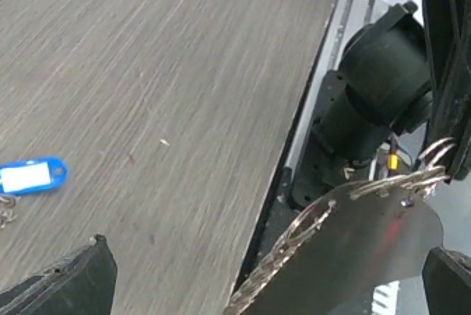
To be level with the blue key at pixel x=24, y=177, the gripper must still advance 0.164m.
